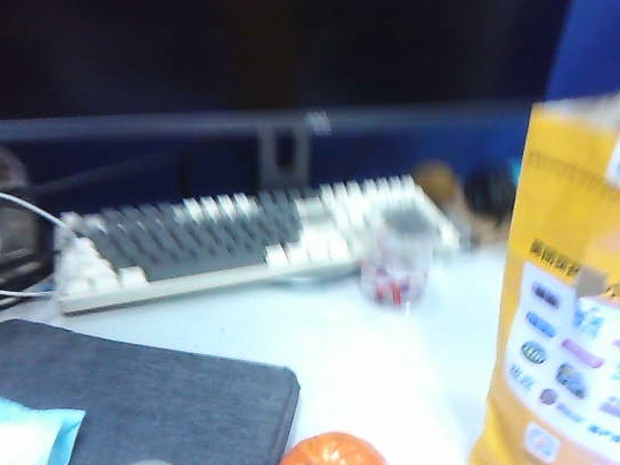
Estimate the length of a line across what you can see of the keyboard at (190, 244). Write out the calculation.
Physical size ≈ 43.8 cm
Edge pixels: (55, 264), (437, 208)
Size in pixels = √((437 − 55)² + (264 − 208)²) = 386 px
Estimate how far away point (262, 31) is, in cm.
47.3
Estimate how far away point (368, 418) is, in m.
0.430
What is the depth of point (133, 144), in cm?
61.4
